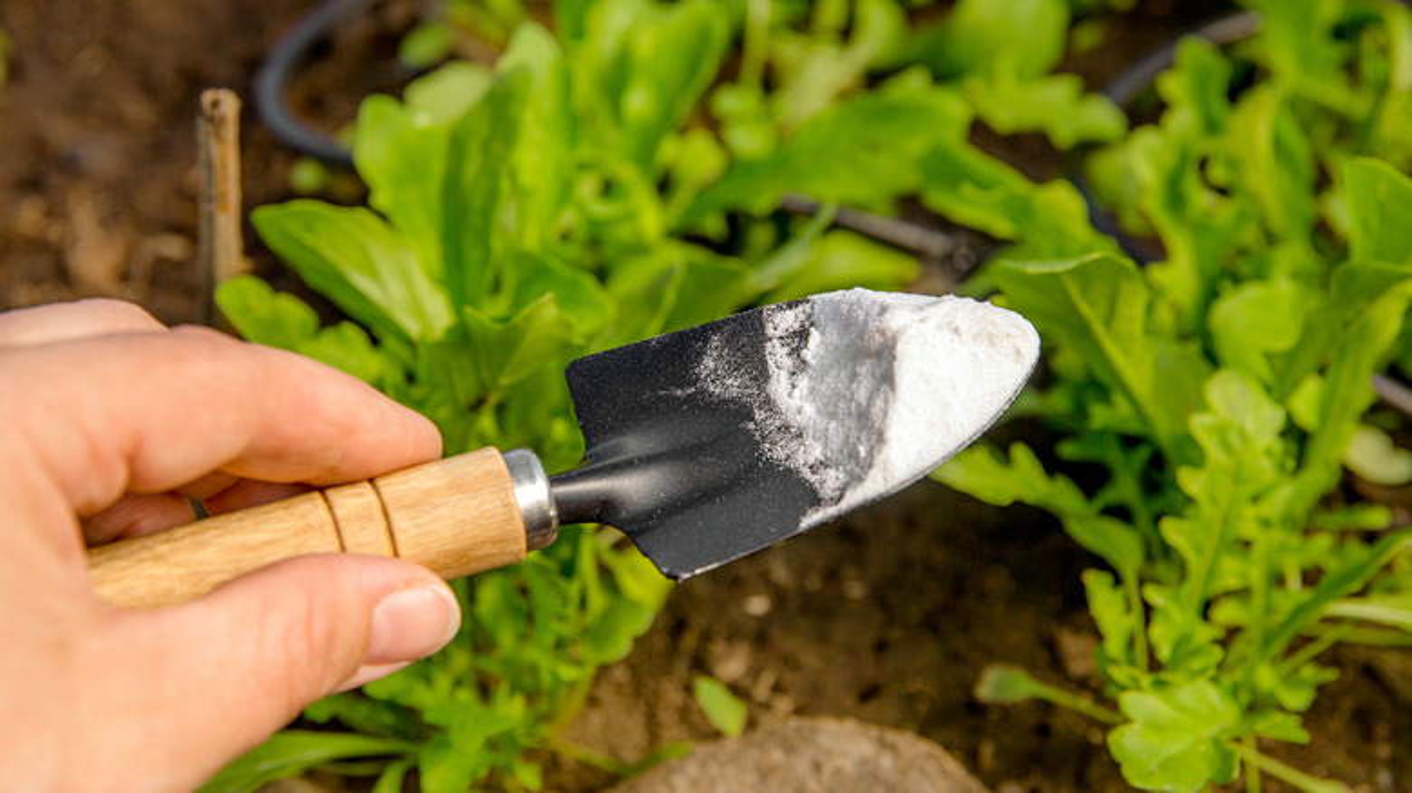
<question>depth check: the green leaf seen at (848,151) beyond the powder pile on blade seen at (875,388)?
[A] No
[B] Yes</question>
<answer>[B] Yes</answer>
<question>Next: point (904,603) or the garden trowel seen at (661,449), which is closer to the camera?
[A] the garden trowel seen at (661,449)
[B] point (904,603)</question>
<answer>[A] the garden trowel seen at (661,449)</answer>
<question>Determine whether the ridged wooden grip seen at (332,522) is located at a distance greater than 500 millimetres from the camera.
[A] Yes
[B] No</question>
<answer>[B] No</answer>
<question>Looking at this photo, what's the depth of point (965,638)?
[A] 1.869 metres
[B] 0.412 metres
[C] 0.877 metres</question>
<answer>[B] 0.412 metres</answer>
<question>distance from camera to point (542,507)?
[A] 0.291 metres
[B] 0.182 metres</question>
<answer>[A] 0.291 metres</answer>
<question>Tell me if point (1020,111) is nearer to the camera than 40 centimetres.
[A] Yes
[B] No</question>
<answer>[B] No</answer>
